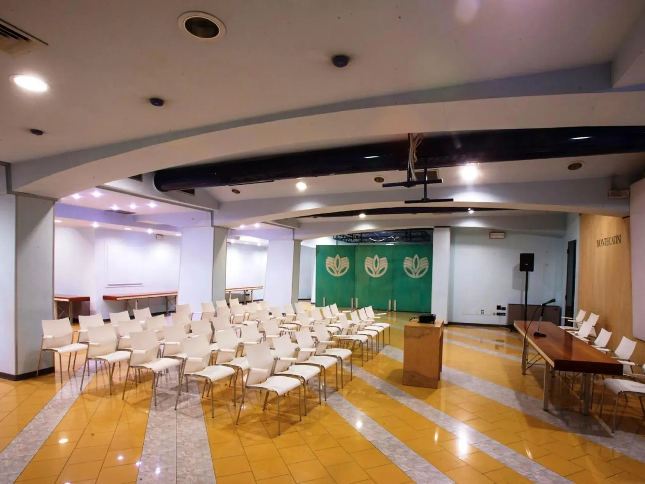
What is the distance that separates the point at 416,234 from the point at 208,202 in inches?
333

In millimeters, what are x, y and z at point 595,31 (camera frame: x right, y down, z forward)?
(1632, -1258, 2134)

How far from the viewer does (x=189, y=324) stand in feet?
22.5

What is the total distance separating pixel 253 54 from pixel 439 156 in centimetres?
291

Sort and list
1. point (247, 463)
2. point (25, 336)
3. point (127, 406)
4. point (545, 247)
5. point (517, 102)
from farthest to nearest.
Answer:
point (545, 247)
point (25, 336)
point (127, 406)
point (247, 463)
point (517, 102)

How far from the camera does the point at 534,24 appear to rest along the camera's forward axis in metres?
2.07

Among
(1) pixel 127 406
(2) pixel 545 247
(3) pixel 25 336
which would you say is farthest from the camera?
(2) pixel 545 247

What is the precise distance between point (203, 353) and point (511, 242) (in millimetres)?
9990

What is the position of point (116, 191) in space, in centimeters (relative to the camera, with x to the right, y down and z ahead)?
(-349, -86, 620)

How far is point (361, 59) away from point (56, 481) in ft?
13.0

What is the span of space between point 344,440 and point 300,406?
2.75 ft

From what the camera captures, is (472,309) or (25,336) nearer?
(25,336)

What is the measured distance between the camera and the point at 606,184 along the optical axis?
19.8ft

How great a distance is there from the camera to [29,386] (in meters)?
5.09

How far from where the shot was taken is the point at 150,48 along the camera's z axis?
2.38 metres

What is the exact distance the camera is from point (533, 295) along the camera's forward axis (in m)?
10.8

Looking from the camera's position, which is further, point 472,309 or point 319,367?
point 472,309

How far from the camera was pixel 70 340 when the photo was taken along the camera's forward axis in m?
5.71

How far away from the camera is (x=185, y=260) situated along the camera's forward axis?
921 centimetres

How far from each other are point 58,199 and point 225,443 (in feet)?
16.0

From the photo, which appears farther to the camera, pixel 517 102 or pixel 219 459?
pixel 219 459

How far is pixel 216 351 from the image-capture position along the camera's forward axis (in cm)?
521

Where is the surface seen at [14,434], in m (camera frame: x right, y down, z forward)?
(-3.11, 1.94, 3.71)
